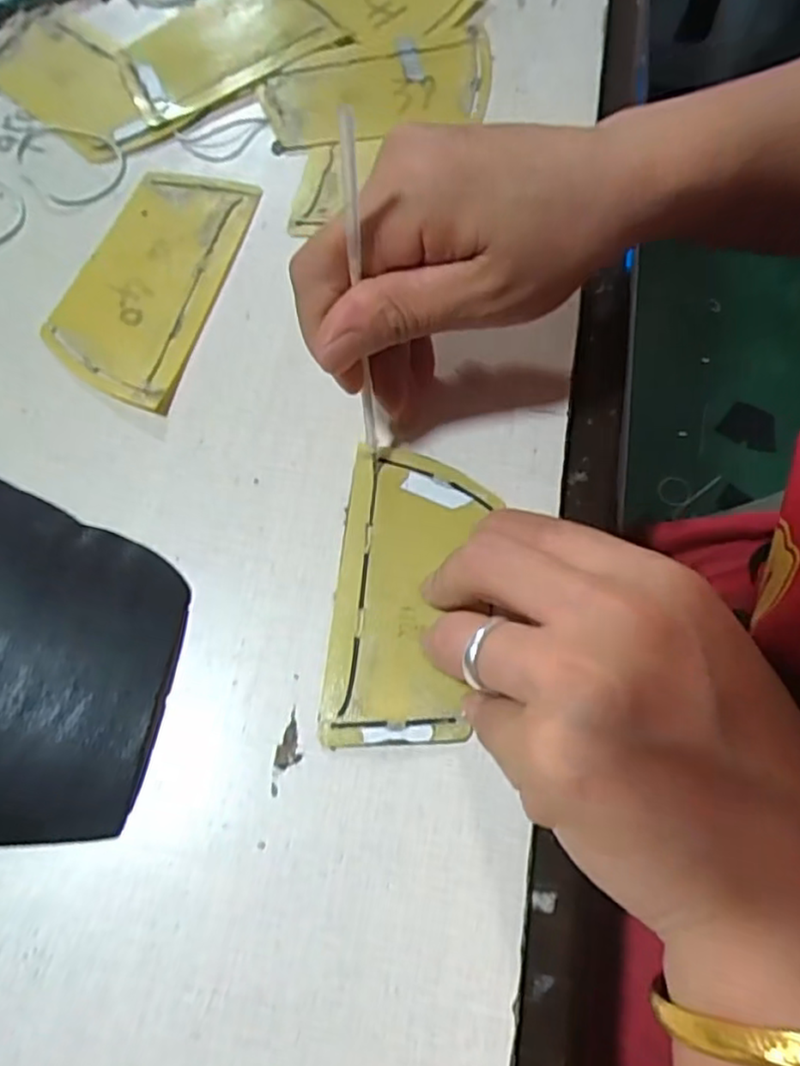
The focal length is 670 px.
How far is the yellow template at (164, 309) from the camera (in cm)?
29.6
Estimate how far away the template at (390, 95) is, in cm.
33.6
